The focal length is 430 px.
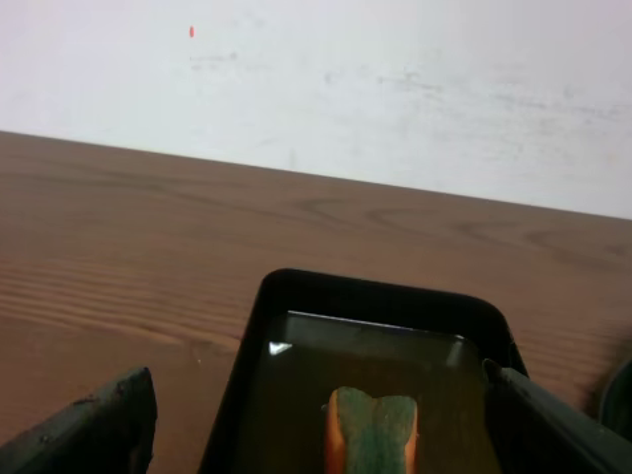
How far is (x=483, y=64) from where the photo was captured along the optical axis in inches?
20.37

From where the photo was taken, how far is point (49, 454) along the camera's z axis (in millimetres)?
61

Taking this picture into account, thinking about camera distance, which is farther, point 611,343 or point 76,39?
point 76,39

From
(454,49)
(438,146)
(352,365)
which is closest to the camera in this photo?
(352,365)

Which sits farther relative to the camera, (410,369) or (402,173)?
(402,173)

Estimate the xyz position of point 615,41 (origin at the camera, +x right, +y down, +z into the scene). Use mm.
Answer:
(353, -230, 499)

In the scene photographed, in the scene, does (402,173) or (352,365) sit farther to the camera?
(402,173)

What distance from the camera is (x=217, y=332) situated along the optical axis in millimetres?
326

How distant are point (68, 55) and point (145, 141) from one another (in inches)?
5.32

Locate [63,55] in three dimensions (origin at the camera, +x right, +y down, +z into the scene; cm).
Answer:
(-31.9, -23.0, 54.5)

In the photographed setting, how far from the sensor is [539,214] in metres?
0.584

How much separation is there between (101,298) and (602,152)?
0.615 metres

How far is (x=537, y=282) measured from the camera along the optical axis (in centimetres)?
44.1

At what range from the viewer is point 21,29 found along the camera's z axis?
1.751 feet

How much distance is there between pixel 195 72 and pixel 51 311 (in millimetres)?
346

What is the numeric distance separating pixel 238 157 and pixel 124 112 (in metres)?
0.160

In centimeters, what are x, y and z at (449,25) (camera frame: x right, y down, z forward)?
(15.6, -24.6, 49.9)

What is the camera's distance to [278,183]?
0.561 m

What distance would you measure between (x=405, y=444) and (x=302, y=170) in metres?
0.426

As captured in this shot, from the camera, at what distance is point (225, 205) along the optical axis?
0.495m

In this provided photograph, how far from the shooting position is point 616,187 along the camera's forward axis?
0.588 meters

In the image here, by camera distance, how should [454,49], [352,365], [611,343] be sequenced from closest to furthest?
1. [352,365]
2. [611,343]
3. [454,49]

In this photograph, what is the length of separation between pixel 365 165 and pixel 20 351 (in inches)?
17.26
